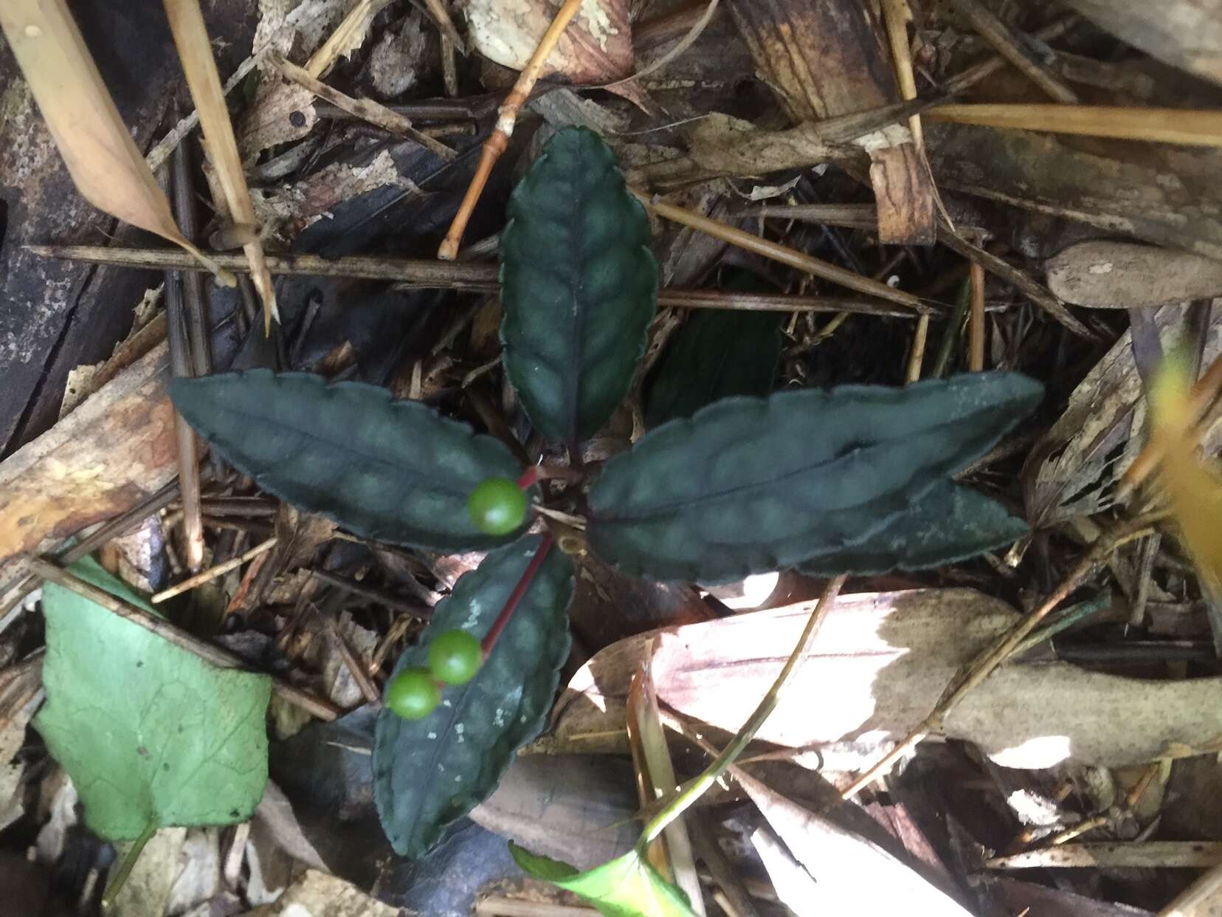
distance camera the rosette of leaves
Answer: 18.6 cm.
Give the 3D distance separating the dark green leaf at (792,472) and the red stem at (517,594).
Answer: 4.8 cm.
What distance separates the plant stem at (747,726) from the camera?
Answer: 21.0 cm.
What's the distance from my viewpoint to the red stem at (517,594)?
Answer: 19.2 cm.
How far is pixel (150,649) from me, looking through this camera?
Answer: 23.3 cm.
